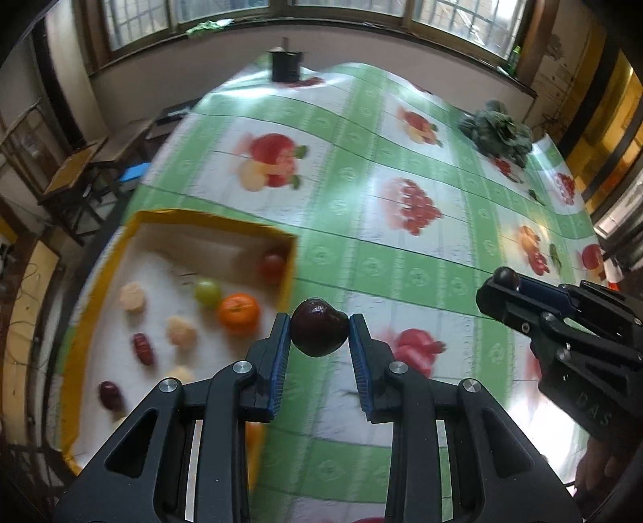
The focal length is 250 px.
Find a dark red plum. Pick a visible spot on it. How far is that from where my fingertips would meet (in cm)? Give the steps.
Where the fingertips would meet: at (318, 327), depth ≈ 13.1 cm
Dark red plum: at (318, 332), depth ≈ 11.2 cm
Ahead = object depth - fingertip depth = 11.2 - 13.1 = -1.9 cm
Right of the fingertips ≈ 0.0 cm
Down from the fingertips ≈ -0.3 cm
Straight-line distance = √(ahead² + right² + down²) = √((-1.9)² + 0.0² + (-0.3)²) = 1.9 cm
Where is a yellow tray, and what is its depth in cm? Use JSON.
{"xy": [209, 220], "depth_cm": 20.6}
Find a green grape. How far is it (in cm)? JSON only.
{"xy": [207, 293], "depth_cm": 19.5}
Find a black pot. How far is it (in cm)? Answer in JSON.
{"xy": [284, 66], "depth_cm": 32.1}
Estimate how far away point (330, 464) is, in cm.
15.2
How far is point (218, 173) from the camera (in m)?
0.262
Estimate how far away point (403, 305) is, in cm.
22.4
